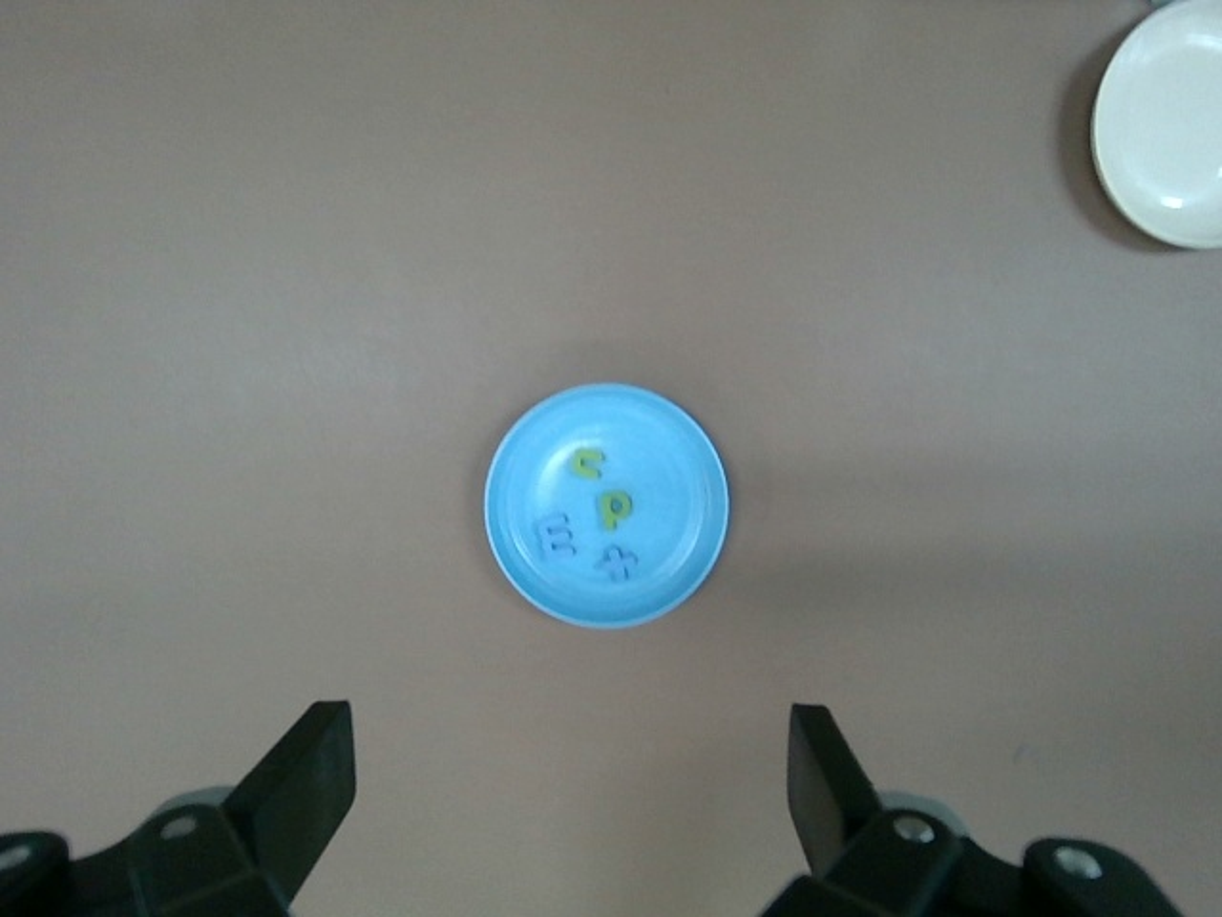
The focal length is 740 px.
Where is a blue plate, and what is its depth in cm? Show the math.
Location: (659, 449)
Edge pixels: (484, 506), (728, 506)
Size in pixels = 728 - 484 = 244 px
Real size ≈ 20.1 cm
Depth = focal length * real size / size in pixels = 740 * 20.1 / 244 = 61.0 cm
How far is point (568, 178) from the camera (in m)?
0.61
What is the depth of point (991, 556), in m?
0.65
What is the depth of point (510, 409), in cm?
62.1
